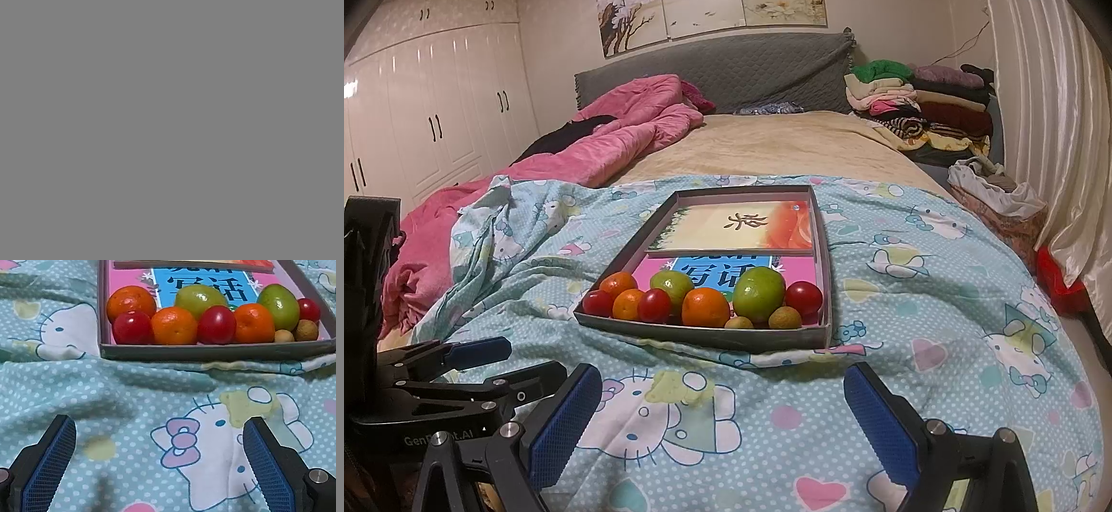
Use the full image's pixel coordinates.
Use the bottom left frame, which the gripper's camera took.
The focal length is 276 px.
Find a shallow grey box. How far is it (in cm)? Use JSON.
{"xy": [221, 350], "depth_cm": 19.7}
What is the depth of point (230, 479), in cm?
16.8
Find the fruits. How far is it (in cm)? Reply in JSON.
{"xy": [212, 319], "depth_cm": 19.3}
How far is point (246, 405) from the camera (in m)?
0.21
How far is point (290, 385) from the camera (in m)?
0.22
